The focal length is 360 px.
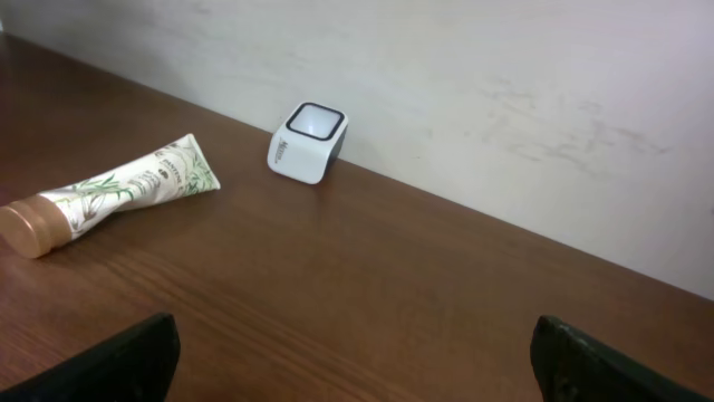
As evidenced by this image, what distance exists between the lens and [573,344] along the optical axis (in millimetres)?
78

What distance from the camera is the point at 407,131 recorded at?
0.608 meters

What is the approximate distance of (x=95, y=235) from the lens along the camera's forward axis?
1.138 ft

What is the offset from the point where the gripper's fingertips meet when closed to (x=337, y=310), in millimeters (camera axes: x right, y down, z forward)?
(-15, 70, 248)

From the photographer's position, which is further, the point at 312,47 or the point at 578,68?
the point at 312,47

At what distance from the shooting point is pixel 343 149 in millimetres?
660

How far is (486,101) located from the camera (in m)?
0.549

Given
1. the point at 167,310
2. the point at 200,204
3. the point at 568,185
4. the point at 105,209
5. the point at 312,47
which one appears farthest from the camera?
the point at 312,47

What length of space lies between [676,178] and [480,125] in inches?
11.01

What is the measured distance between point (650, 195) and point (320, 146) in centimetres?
49.1

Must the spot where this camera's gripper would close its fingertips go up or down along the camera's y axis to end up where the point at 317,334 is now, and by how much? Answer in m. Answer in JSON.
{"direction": "down", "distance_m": 0.081}

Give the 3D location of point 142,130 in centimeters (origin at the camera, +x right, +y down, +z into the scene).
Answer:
(-33.5, -11.0, 57.0)

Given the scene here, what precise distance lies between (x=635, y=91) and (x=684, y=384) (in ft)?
1.174

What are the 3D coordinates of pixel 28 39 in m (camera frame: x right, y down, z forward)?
(-0.729, -0.358, 0.805)

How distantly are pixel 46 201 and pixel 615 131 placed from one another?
2.200ft

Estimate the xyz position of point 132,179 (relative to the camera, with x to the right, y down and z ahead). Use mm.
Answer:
(-224, -21, 363)

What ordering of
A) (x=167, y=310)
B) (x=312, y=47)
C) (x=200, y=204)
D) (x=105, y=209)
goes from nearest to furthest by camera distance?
(x=167, y=310)
(x=105, y=209)
(x=200, y=204)
(x=312, y=47)

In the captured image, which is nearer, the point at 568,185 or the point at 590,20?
the point at 590,20

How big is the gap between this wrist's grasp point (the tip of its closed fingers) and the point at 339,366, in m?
0.219

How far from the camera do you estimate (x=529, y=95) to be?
20.77 inches

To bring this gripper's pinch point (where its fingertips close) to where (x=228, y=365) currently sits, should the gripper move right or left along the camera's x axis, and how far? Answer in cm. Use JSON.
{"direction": "left", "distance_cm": 9.3}

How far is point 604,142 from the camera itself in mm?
520

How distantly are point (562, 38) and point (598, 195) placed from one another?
0.241 m

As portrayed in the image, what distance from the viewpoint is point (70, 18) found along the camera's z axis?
743mm

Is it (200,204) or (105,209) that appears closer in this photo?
(105,209)

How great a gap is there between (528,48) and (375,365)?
0.465 m

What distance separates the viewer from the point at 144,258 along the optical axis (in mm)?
338
